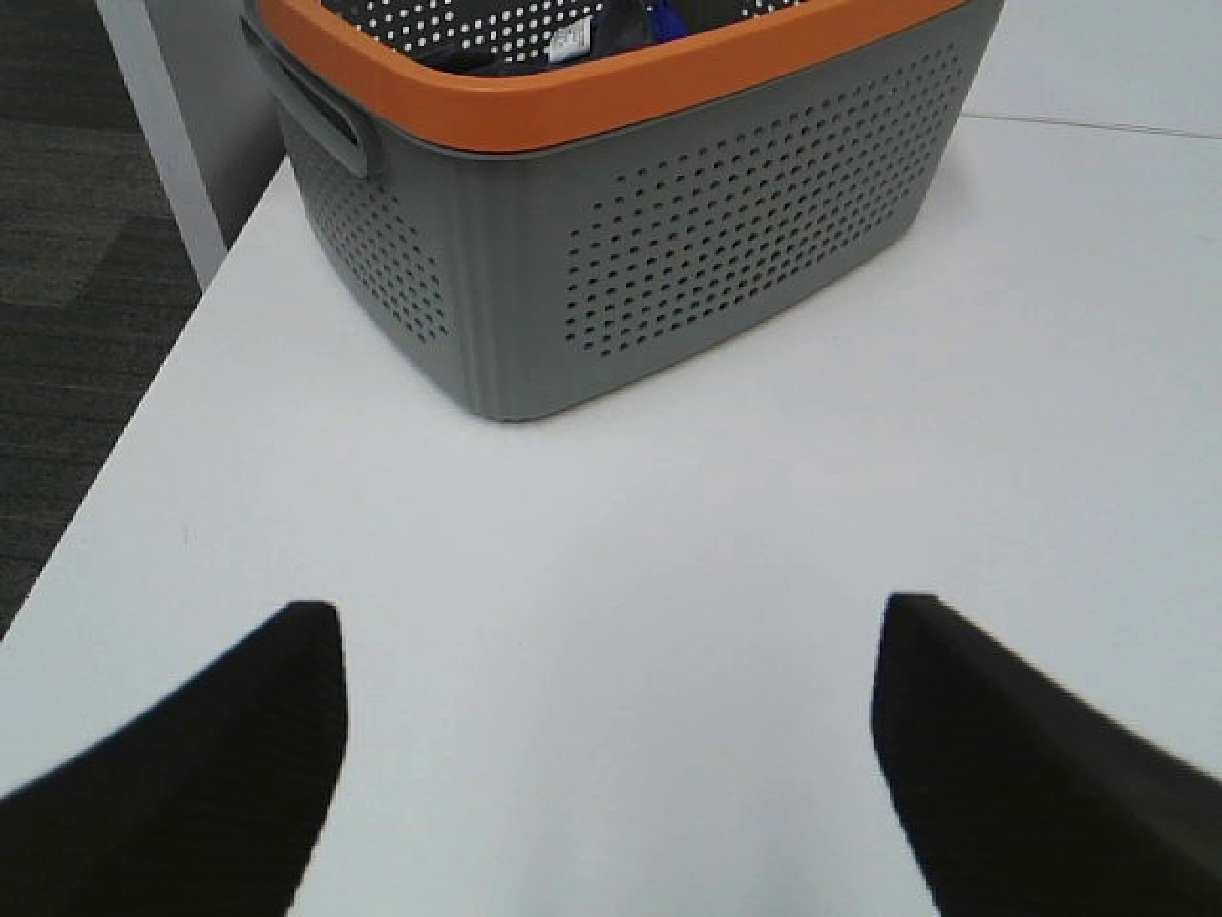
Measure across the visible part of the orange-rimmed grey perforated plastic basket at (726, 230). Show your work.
Actual span ≈ 35.5 cm
Opposite edges: (306, 211), (917, 211)
Span in pixels = 917 − 306 = 611 px
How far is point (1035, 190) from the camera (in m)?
0.639
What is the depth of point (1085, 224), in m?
0.614
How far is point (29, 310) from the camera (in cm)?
149.0
